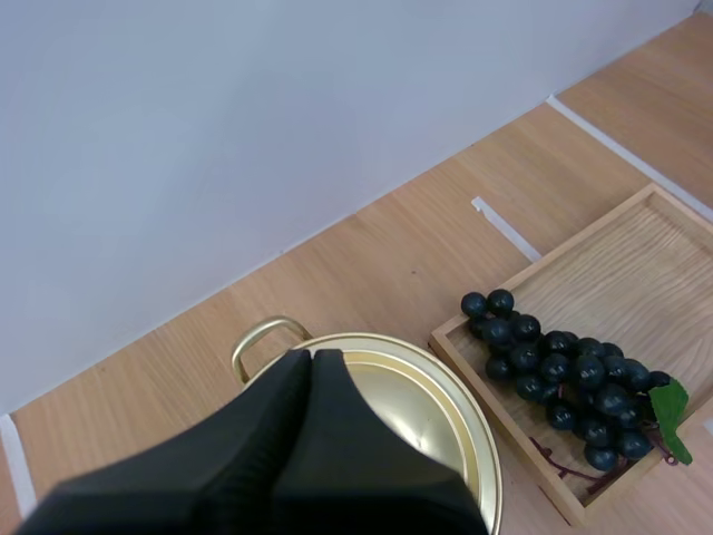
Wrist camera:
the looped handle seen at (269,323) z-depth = 28.1 cm
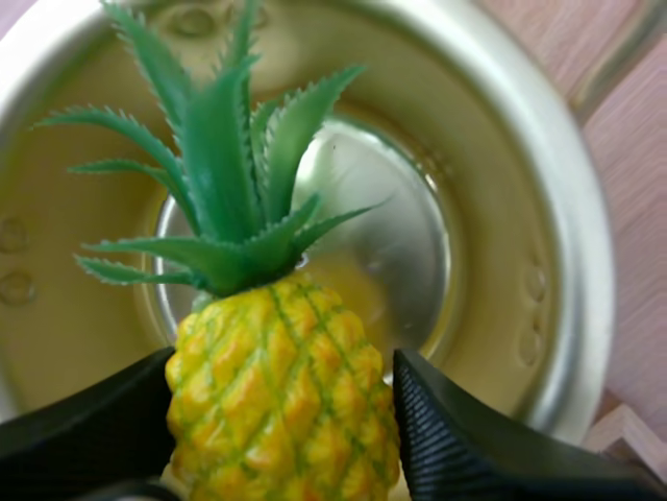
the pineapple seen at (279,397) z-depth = 8.2 cm
